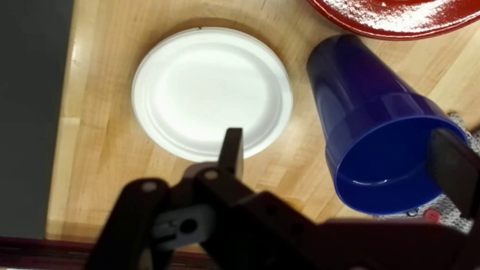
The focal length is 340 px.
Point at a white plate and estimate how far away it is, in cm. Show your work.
Location: (209, 95)
Edges: (131, 101), (290, 86)
Apparent size = sqrt((290 - 131)^2 + (101 - 86)^2) = 160 px
True size ≈ 15.2 cm
Distance from the camera = focal length * true size / apparent size = 340 * 15.2 / 160 = 32.3 cm
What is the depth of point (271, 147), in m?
0.394
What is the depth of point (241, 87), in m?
0.334
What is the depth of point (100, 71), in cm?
31.8
